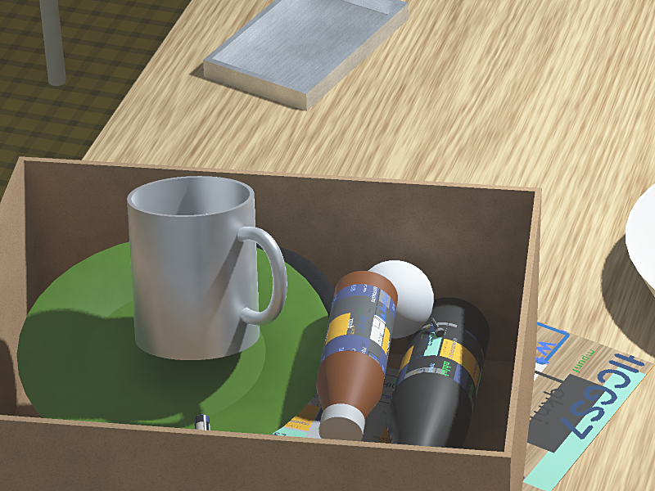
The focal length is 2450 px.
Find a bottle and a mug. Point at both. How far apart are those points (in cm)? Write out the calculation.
Bottle: pixel (440, 377), depth ≈ 176.4 cm
Mug: pixel (199, 268), depth ≈ 169.2 cm
Gap across the image ≈ 18.8 cm
Depth gap = 176.4 - 169.2 = 7.2 cm
Distance = √(gap across the image² + depth gap²) = √(18.8² + 7.2²) = 20.1 cm
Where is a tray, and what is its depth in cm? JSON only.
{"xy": [303, 47], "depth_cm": 229.9}
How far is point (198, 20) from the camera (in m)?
2.348
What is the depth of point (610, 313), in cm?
197.7
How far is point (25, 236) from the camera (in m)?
1.891
